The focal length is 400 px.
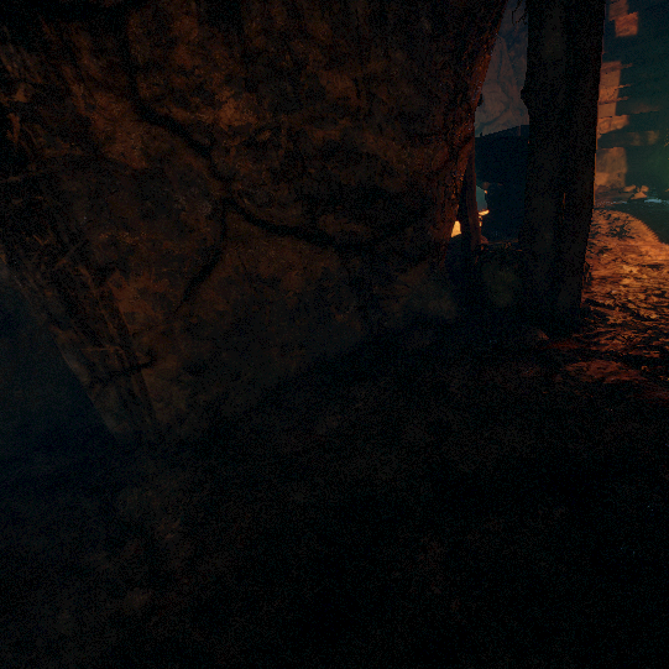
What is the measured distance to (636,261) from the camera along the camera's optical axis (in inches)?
204

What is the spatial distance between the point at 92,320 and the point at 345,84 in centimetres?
284

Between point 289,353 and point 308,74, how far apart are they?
7.85 feet

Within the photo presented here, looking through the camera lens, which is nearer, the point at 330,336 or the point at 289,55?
the point at 289,55

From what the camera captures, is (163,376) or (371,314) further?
(371,314)

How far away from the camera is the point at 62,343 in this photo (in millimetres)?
3507

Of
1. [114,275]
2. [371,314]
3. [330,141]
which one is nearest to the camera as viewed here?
[114,275]

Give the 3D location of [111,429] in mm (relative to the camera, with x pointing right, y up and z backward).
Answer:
(-2230, -959, -3891)

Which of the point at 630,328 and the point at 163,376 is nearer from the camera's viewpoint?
the point at 163,376

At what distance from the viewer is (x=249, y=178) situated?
340 centimetres

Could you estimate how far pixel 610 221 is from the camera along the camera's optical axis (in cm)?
634

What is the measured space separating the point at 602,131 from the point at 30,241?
32.0ft

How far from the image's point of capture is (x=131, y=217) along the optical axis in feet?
10.3

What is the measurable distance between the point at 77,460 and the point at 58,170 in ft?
8.84

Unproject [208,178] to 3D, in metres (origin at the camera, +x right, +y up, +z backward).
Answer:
(-1.03, 1.26, -3.28)

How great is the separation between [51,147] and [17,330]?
2.94 m

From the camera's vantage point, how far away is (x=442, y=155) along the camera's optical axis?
3.81m

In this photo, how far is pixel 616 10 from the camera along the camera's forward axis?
719cm

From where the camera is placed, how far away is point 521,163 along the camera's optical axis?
6.42 meters

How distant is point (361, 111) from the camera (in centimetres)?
335

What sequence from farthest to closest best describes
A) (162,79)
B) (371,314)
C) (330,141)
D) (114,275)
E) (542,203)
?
(371,314) → (542,203) → (330,141) → (114,275) → (162,79)

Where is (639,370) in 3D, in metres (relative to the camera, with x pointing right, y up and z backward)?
(2.58, -0.31, -3.37)

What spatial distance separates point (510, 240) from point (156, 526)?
6485mm
